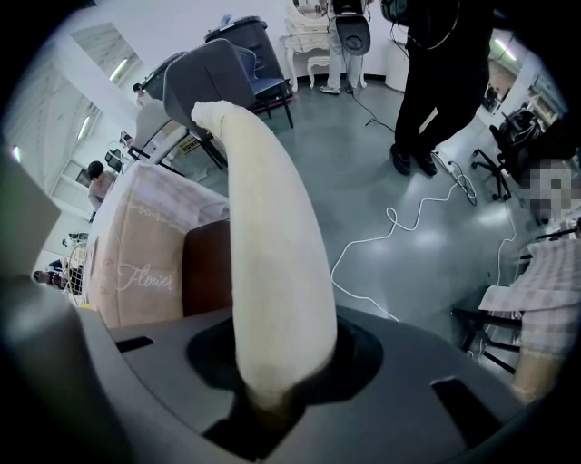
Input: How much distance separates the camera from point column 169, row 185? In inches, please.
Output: I'd estimate 12.2 in.
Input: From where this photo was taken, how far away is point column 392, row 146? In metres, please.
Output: Estimated at 0.753 m.
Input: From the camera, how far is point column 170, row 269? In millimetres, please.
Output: 327 mm from the camera.
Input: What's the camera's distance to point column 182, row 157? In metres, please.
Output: Roughly 1.329 m from the viewpoint.
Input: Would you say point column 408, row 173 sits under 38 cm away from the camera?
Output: No
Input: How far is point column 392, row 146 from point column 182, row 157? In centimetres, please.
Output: About 217.9 cm apart.
